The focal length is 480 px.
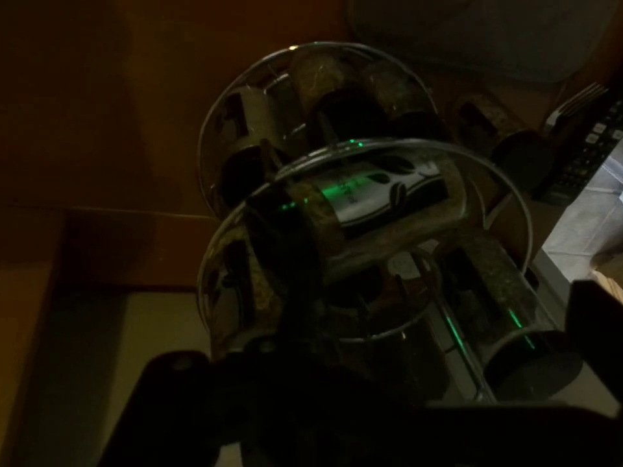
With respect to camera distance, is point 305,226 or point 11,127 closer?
point 305,226

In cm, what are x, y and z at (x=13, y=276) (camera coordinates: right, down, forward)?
(-19.1, 2.8, 32.6)

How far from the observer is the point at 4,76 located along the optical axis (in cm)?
31.4

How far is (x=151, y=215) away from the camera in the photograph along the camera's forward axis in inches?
15.64

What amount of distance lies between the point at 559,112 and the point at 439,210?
0.266 metres

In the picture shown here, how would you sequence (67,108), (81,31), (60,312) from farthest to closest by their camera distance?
(60,312)
(67,108)
(81,31)

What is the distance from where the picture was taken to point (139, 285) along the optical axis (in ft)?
1.469

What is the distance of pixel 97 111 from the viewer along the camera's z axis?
336 mm

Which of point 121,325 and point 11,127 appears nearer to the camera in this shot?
point 11,127

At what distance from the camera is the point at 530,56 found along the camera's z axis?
13.79 inches

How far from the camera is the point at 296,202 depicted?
0.196 metres

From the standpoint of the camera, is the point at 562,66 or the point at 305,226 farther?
the point at 562,66

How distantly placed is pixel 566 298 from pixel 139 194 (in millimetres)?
511

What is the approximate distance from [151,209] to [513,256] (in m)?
0.368

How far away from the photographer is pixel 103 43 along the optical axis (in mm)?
310

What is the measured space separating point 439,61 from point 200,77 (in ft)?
0.557

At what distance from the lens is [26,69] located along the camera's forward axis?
313 mm

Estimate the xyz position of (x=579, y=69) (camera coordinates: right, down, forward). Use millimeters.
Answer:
(215, -132, 365)

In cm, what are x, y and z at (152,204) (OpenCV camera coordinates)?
(-12.5, -2.3, 39.1)

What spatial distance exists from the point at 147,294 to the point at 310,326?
1.200 ft

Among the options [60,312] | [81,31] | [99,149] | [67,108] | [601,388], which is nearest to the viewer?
[81,31]

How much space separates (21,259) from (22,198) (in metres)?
0.056

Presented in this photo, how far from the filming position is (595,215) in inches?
65.12
